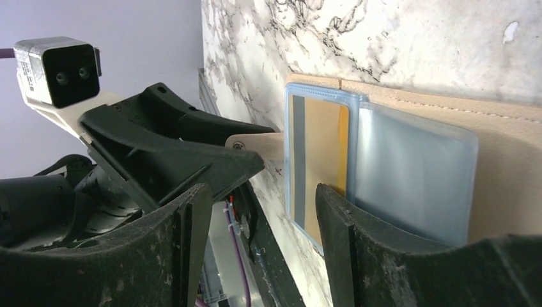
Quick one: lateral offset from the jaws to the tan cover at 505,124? 6.6 centimetres right
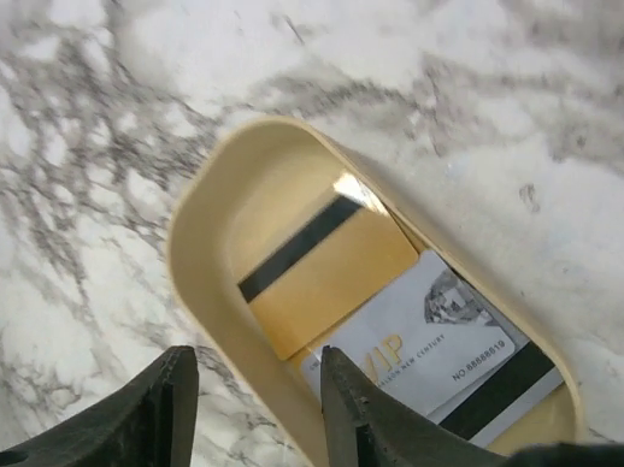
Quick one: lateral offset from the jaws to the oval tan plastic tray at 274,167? 0.5 centimetres right
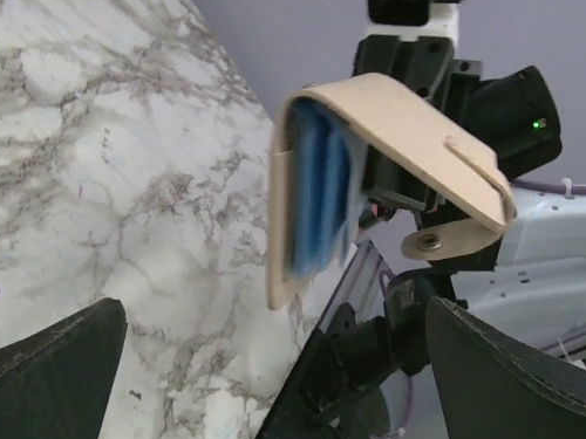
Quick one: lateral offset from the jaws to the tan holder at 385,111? 3.8 centimetres right
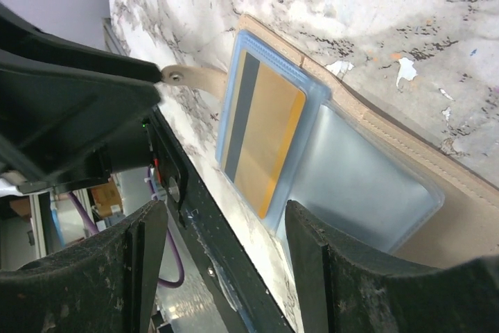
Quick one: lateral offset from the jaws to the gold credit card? 2.2 centimetres right
